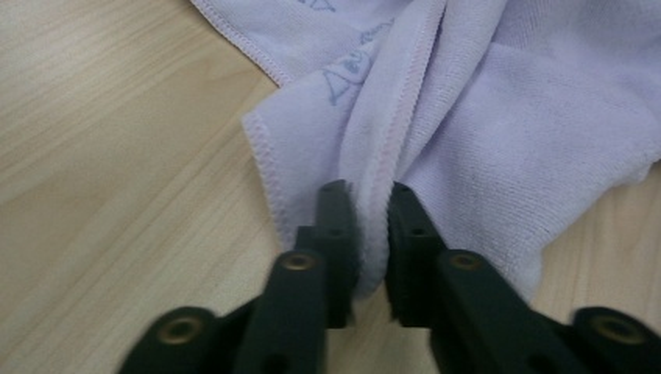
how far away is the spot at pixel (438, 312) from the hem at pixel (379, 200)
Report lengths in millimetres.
It comes to 35 millimetres.
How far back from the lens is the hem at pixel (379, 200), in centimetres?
9.6 centimetres, roughly.
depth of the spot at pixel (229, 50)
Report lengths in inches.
Depth: 6.4 inches.
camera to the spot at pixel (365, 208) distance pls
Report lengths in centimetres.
I'd say 9.6 centimetres.
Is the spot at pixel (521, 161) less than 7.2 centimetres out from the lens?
No.
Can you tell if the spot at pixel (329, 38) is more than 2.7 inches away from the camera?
Yes.
